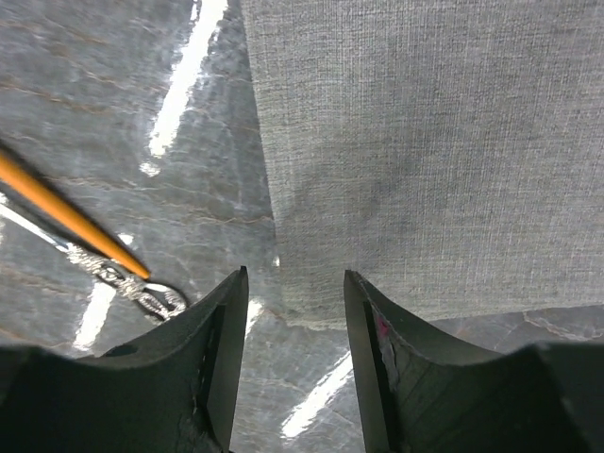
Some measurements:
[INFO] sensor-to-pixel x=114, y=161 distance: 6 inches
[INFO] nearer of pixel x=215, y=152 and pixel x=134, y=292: pixel x=215, y=152
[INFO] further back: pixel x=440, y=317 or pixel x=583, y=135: pixel x=440, y=317
